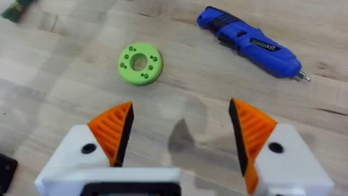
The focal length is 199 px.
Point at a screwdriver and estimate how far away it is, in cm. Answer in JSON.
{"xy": [250, 42], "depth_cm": 35.4}
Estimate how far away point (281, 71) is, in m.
0.344
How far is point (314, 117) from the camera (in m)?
0.353
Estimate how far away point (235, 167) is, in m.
0.356
